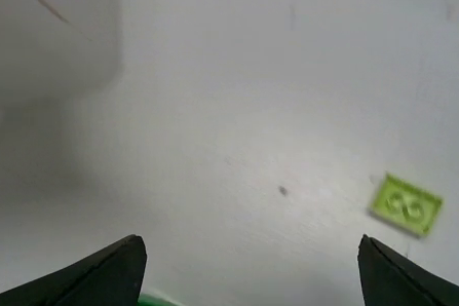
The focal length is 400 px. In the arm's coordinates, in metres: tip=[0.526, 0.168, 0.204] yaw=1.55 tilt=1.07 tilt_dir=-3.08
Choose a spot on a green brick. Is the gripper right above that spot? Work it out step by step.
Green brick: pixel (402, 202)
Where the gripper would land: (293, 260)
Offset right in the picture ≈ 0.086 m
Offset up in the picture ≈ 0.045 m
Picture right, in the arm's axes = (cos(yaw), sin(yaw)) = (cos(1.55), sin(1.55)) = (0.021, 1.000)
Picture up, in the arm's axes = (-sin(yaw), cos(yaw)) = (-1.000, 0.021)
Move = offset right × picture right + offset up × picture up = 0.086 × (0.021, 1.000) + 0.045 × (-1.000, 0.021) = (-0.043, 0.087) m
Target = tip + move = (0.526, 0.168) + (-0.043, 0.087) = (0.483, 0.255) m
Distance to move = √((-0.043)² + 0.087²) = 0.097 m
Lined up (within 0.02 m)? 0.097 ≥ 0.02, so no
